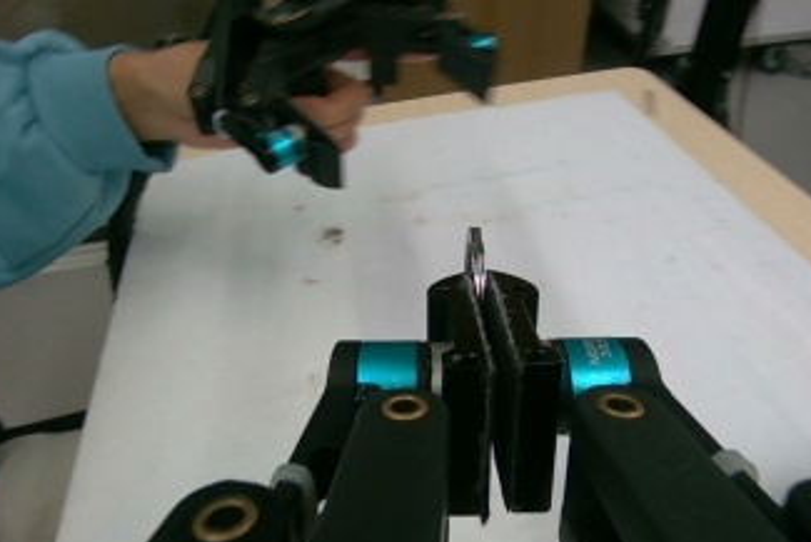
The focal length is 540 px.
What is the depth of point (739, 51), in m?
1.25
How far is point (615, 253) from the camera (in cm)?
41.4
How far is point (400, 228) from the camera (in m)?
0.45
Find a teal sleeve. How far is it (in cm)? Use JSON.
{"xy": [18, 153], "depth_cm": 32.1}
